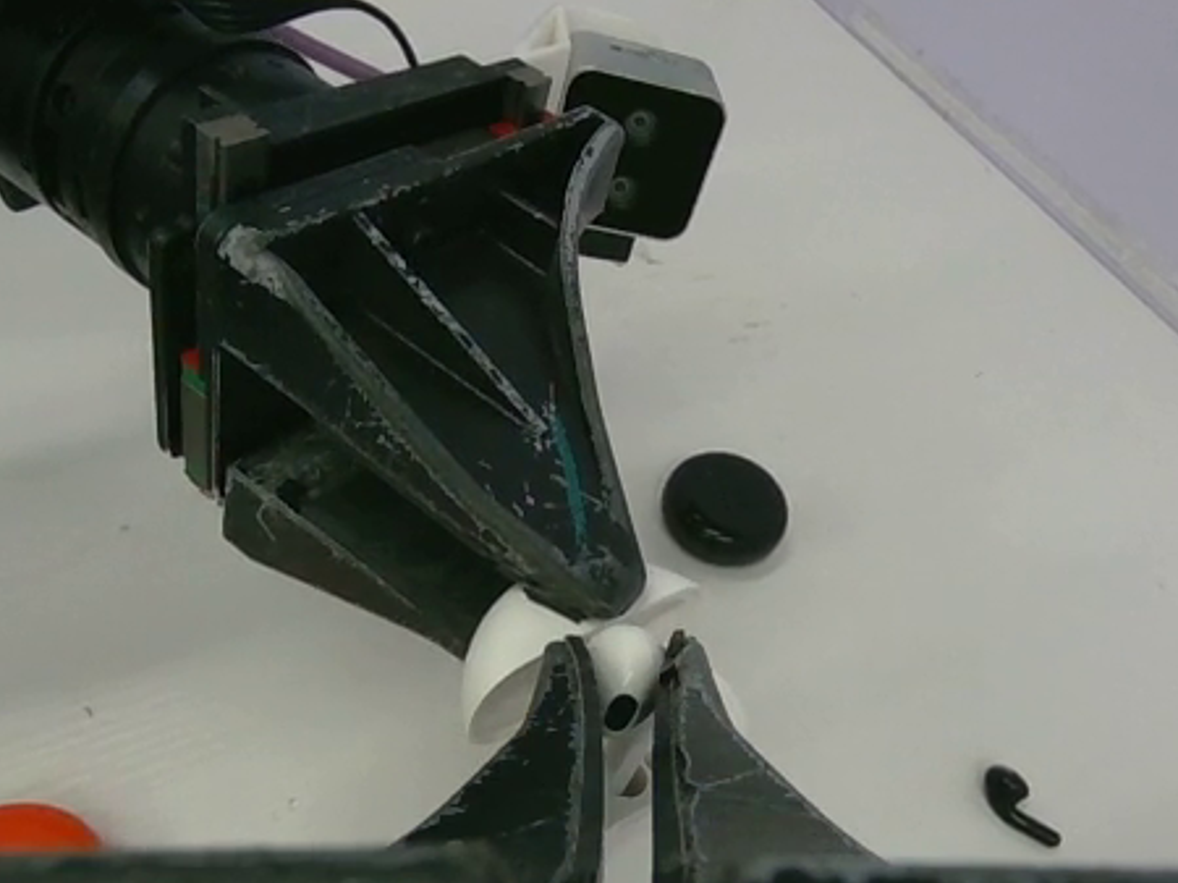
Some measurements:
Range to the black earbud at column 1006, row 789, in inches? Roughly 13.7 inches.
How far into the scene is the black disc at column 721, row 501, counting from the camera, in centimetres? It's roughly 38.6 centimetres from the lens.
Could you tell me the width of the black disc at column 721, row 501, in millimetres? I'd say 47 millimetres.
